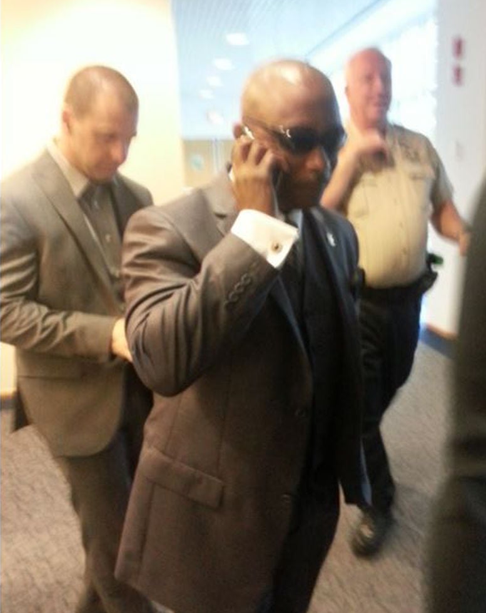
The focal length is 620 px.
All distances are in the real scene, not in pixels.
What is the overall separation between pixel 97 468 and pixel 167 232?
0.65 meters

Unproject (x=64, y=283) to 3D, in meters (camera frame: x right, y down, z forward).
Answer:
(-0.33, -0.04, 1.16)

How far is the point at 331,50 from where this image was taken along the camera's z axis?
2.13 meters

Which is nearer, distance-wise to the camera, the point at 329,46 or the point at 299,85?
the point at 299,85

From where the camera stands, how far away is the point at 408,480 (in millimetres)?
2324

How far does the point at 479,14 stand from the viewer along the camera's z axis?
242 centimetres

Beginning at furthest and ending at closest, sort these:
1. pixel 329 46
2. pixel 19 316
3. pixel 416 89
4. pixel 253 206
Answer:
pixel 416 89 > pixel 329 46 > pixel 19 316 > pixel 253 206

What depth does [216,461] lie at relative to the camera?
0.86 m

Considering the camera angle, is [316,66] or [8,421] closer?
[316,66]

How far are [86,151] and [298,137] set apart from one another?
0.53 m

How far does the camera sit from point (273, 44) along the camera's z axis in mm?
2310

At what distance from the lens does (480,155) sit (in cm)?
263

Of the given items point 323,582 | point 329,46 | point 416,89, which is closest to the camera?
point 323,582

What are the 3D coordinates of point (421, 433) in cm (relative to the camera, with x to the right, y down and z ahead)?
(78, 56, 271)

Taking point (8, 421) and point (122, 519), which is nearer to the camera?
point (122, 519)

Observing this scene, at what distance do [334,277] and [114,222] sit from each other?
0.53m

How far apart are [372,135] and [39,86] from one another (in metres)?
1.13

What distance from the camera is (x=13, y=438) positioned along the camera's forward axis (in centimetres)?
274

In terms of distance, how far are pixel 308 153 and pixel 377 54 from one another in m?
1.15

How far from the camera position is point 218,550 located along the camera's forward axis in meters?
0.90

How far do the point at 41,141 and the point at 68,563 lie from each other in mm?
1373

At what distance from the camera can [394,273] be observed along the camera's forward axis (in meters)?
1.77

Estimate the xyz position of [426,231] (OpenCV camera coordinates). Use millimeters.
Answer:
(526, -215, 1776)
